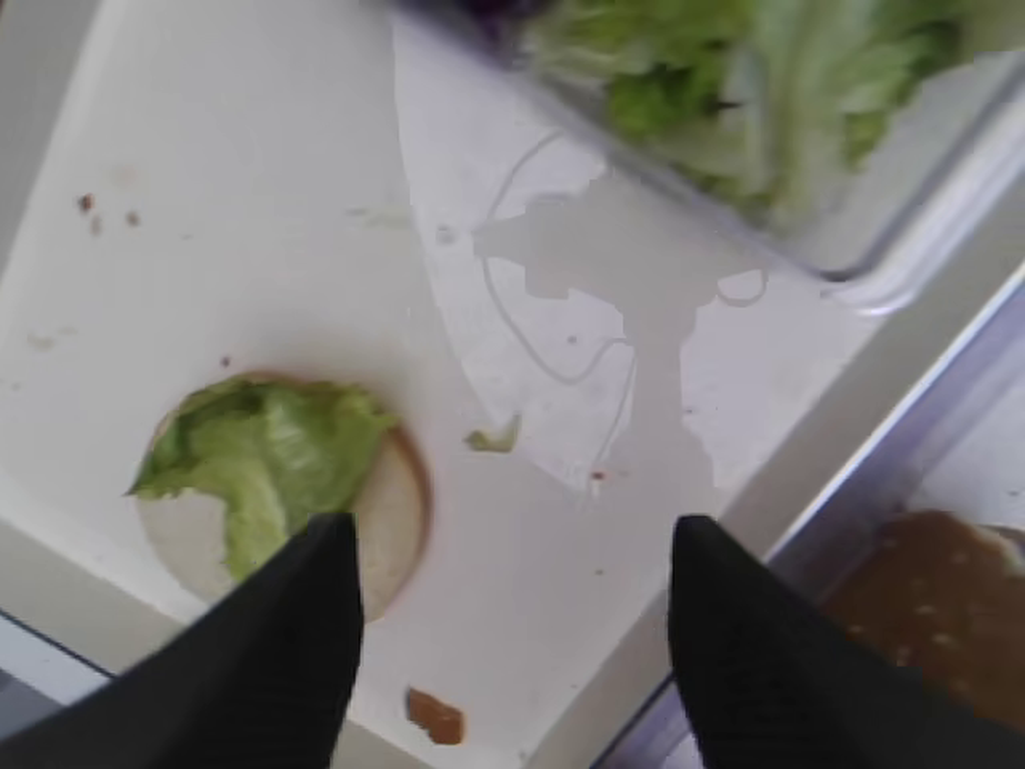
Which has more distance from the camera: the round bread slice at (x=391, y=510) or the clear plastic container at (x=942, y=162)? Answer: The round bread slice.
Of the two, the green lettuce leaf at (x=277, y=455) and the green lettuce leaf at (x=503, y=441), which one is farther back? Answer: The green lettuce leaf at (x=503, y=441).
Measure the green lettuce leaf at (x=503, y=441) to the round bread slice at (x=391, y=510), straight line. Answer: Approx. 0.041 m.
